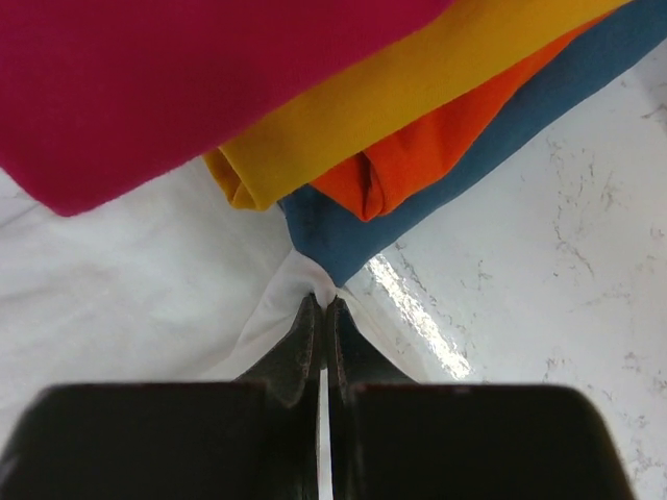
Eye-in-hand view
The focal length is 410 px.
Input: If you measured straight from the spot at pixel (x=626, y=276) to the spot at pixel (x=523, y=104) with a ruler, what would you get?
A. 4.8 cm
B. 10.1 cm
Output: B
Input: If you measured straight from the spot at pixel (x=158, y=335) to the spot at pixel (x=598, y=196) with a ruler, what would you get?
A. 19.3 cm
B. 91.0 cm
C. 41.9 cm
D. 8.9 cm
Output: A
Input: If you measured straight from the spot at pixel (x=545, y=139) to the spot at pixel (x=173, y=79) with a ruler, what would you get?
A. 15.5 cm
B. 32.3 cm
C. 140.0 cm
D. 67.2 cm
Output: A
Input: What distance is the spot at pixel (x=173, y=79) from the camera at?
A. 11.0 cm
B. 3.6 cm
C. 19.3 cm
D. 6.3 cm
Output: D
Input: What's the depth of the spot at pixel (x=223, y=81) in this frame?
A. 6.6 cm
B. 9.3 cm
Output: A
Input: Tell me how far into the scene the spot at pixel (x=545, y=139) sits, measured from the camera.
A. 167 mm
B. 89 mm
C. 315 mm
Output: A
